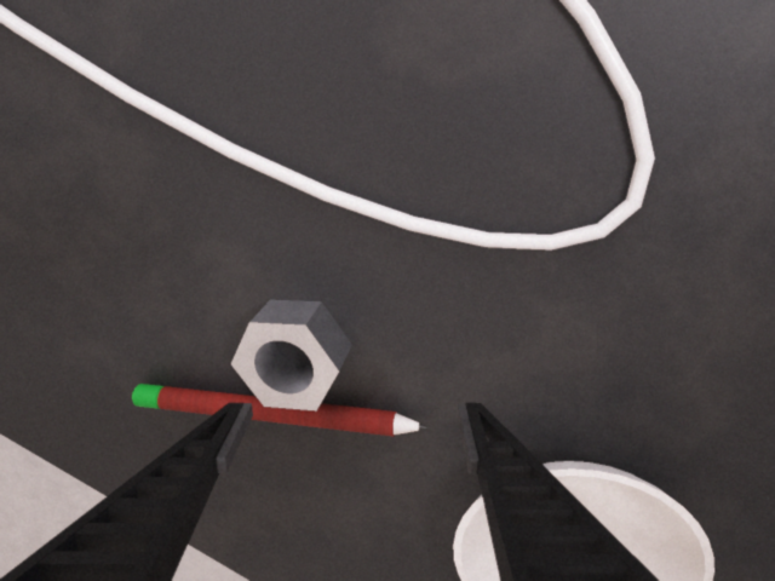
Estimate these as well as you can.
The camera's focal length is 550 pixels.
In the gripper's forward direction, the gap from the tips to the pen measures 2.8 inches.
In the gripper's forward direction, the gap from the tips to the bowl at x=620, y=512 measures 2.3 inches.
In the gripper's forward direction, the gap from the tips to the nut measures 2.8 inches.
In the gripper's forward direction, the gap from the tips to point x=73, y=332 measures 3.9 inches.
